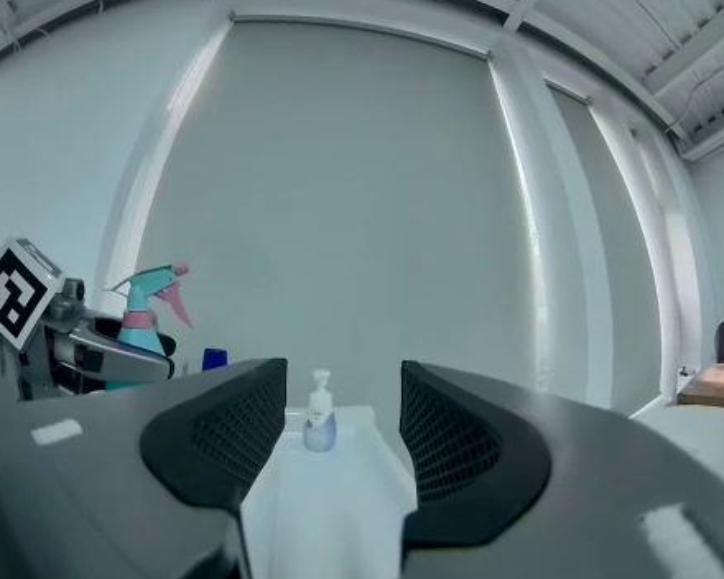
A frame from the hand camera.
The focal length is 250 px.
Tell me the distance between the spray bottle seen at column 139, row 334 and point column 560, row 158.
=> 141.1 cm
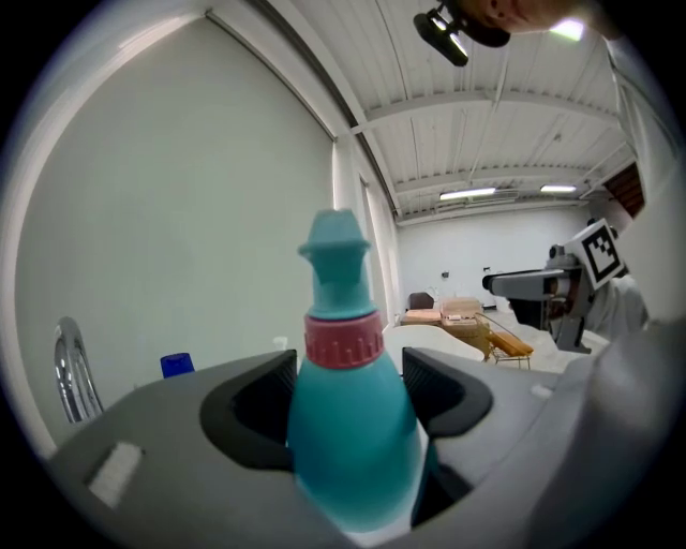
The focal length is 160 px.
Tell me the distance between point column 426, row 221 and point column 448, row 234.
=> 67.1 cm
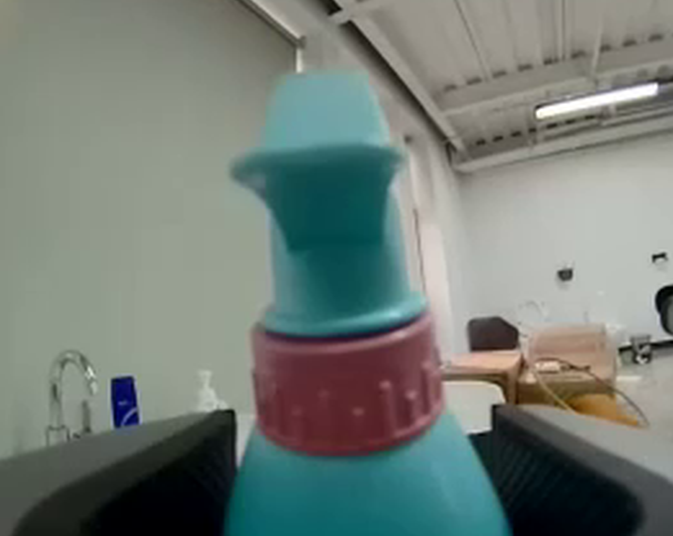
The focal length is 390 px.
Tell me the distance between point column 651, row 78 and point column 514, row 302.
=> 287.0 cm
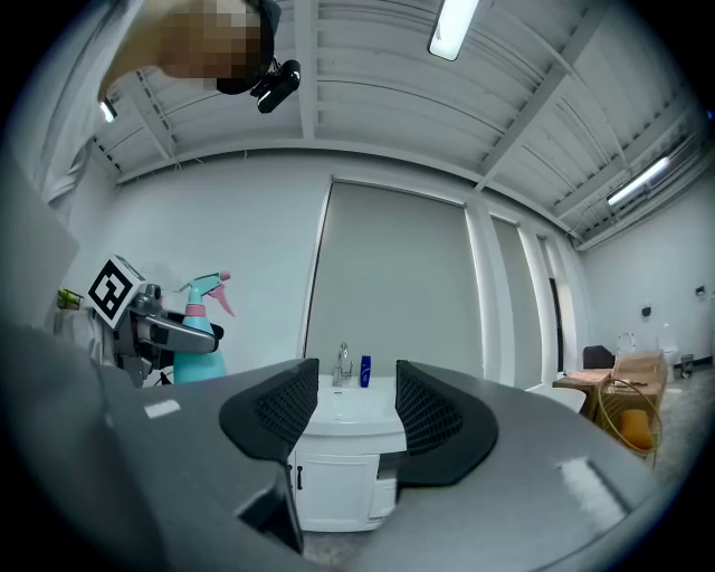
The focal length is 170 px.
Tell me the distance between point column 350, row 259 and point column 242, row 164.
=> 158.9 cm
